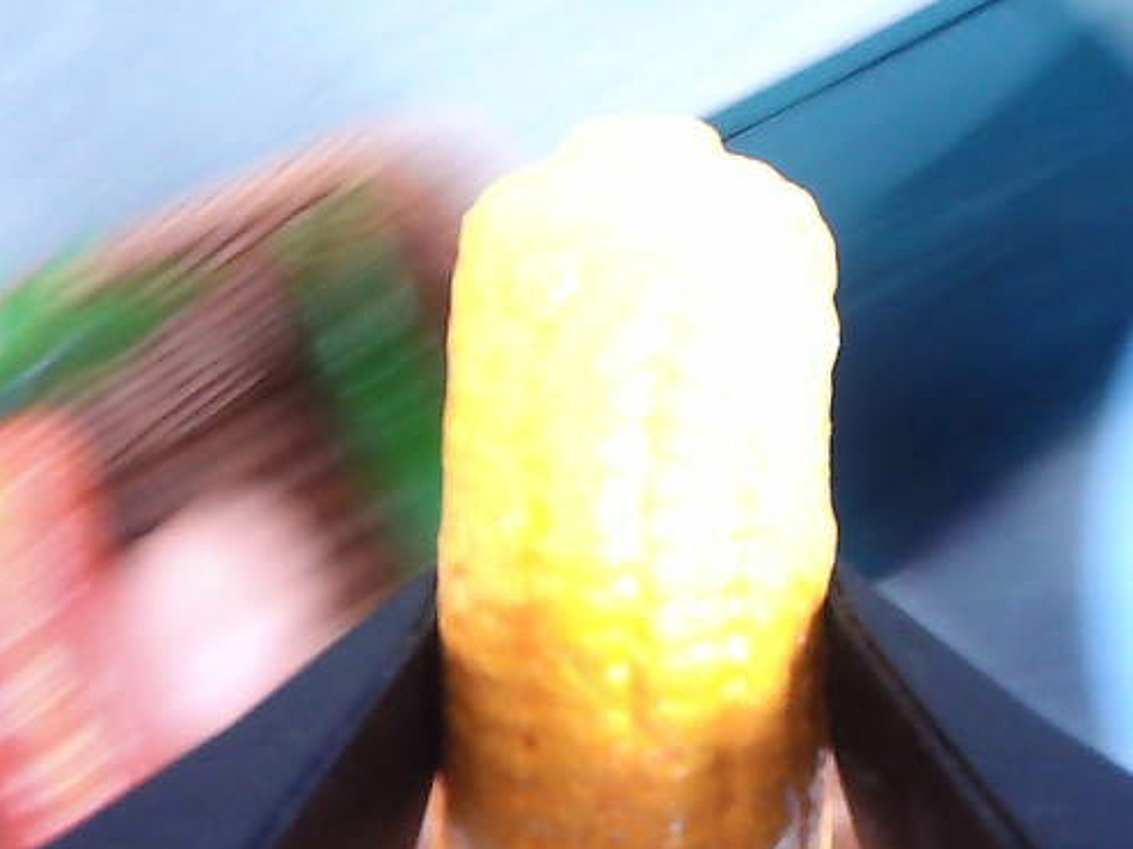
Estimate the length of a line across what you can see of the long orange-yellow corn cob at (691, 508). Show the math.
Actual size: about 3.9 cm
Opposite edges: (443, 503), (832, 511)
Apparent size = sqrt((832 - 443)^2 + (511 - 503)^2) = 389 px
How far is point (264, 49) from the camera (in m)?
0.375
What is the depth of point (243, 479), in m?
0.287
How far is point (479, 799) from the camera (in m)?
0.099
